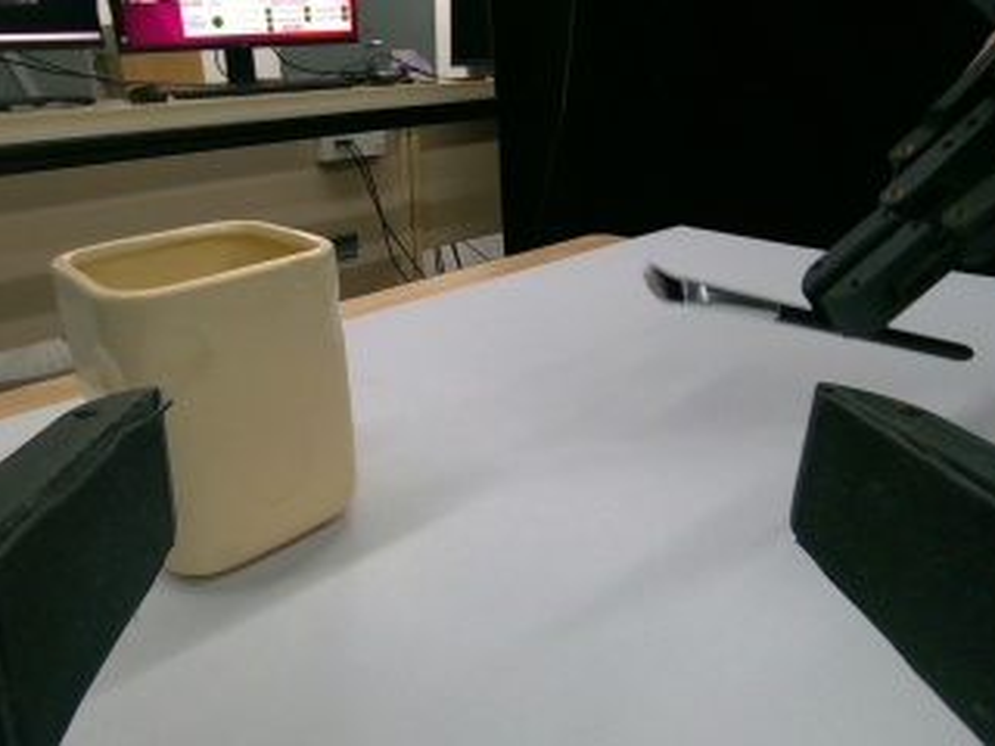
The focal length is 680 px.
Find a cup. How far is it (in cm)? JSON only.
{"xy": [200, 306], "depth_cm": 20.4}
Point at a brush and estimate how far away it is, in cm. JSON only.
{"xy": [757, 303], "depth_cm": 23.2}
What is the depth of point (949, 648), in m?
0.069
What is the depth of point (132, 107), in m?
1.313
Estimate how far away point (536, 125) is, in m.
1.544
